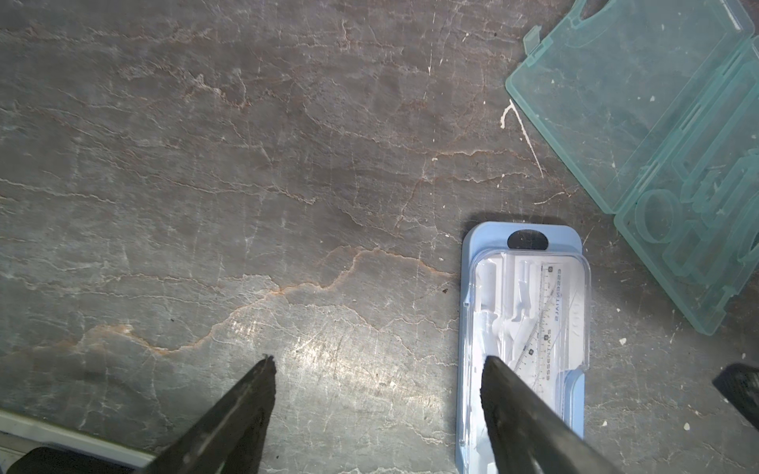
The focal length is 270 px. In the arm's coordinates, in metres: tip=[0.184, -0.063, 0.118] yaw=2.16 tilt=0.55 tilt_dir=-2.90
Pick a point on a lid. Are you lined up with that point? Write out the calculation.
Lid: pixel (610, 83)
Going straight down, the gripper lands at: (348, 306)
Offset right in the image ≈ 0.243 m
Offset up in the image ≈ 0.186 m
Image right, in the arm's axes = (cos(yaw), sin(yaw)) = (cos(2.16), sin(2.16)) = (-0.556, 0.831)
Image up, in the arm's axes = (-sin(yaw), cos(yaw)) = (-0.831, -0.556)
Move = offset right · image right + offset up · image up = 0.243 · (-0.556, 0.831) + 0.186 · (-0.831, -0.556) = (-0.290, 0.099) m
Target = tip + move = (0.184, -0.063) + (-0.290, 0.099) = (-0.106, 0.036) m
Length of the move = √((-0.290)² + 0.099²) = 0.306 m
Lined up (within 0.02 m)? 0.306 ≥ 0.02, so no
